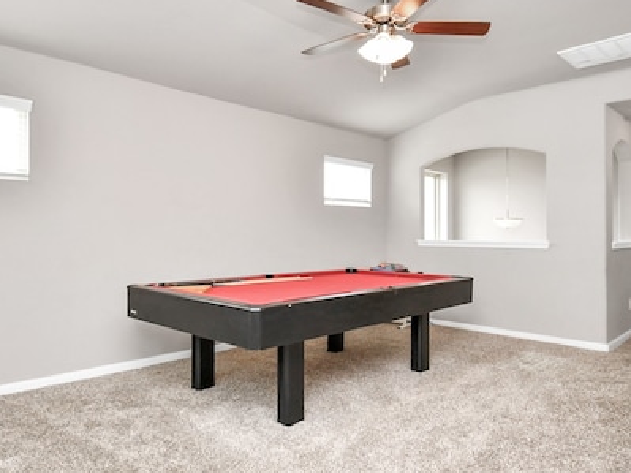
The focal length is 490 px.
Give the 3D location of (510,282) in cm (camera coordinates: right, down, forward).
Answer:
(204, 48, 524)

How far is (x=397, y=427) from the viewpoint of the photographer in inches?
108

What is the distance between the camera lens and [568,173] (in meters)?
4.86

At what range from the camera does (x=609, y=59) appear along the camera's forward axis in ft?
13.8

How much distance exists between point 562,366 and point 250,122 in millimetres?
3485

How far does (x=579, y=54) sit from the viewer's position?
4.12 m

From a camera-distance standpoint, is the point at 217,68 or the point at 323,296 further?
the point at 217,68

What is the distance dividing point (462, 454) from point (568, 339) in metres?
2.95

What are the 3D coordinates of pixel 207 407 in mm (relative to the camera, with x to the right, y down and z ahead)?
(-676, 1066, 3016)

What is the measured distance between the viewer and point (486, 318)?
542 cm

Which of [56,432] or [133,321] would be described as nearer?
[56,432]

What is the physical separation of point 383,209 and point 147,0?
405cm

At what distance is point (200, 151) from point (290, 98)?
3.44 ft

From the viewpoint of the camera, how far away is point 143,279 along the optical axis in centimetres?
392

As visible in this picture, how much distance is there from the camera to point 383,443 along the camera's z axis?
2.54 metres

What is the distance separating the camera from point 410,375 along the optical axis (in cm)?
375

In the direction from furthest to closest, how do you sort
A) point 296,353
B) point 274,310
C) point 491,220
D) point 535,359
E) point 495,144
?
point 491,220 > point 495,144 > point 535,359 > point 296,353 > point 274,310

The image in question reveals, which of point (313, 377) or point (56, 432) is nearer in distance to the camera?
point (56, 432)

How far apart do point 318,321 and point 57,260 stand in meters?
2.07

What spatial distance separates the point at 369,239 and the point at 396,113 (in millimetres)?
1581

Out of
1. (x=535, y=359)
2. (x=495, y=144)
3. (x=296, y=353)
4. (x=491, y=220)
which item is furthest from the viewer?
(x=491, y=220)

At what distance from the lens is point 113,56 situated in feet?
11.5

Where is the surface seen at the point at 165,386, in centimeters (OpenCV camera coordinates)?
(-107, 106, 340)
